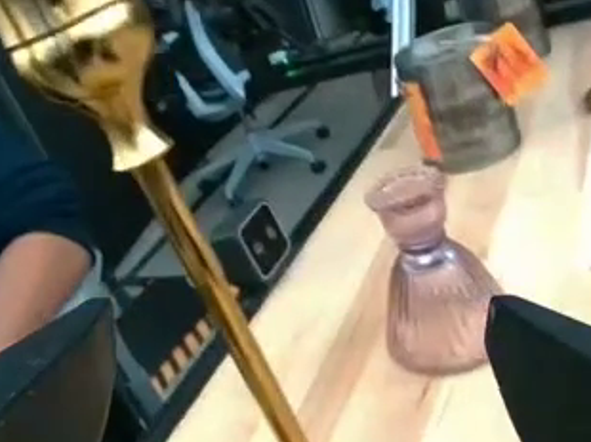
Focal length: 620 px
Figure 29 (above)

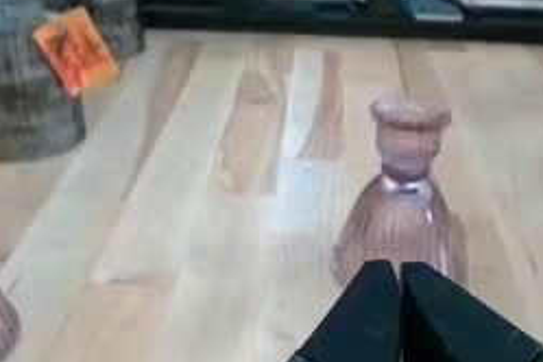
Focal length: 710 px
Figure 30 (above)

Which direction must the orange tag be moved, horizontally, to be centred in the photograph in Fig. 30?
Right
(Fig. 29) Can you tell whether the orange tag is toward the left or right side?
Right
